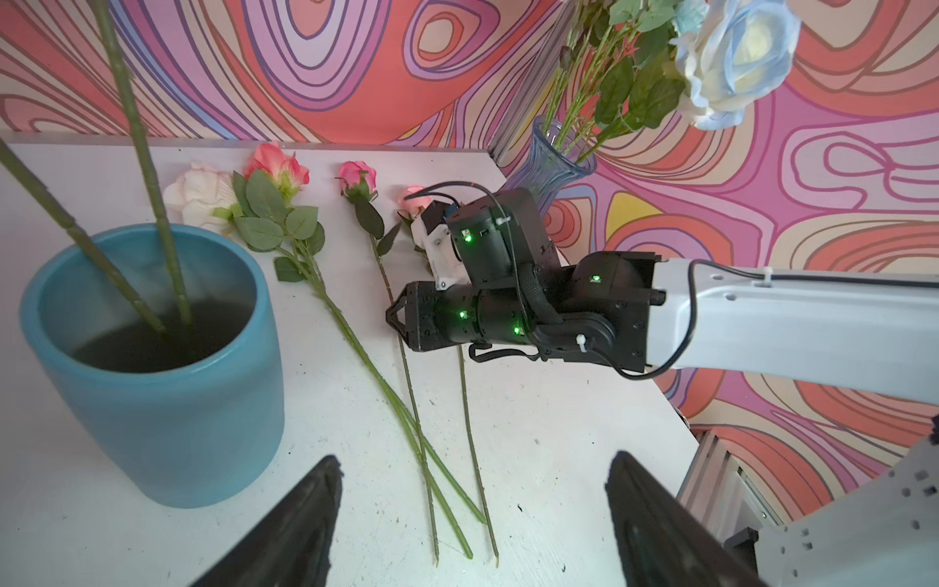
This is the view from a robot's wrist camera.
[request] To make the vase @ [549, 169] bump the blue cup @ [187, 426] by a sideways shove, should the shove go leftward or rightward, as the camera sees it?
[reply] leftward
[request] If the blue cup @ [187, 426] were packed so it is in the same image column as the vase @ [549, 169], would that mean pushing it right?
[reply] yes
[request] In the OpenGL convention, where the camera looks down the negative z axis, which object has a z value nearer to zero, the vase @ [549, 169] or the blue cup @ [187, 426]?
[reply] the blue cup
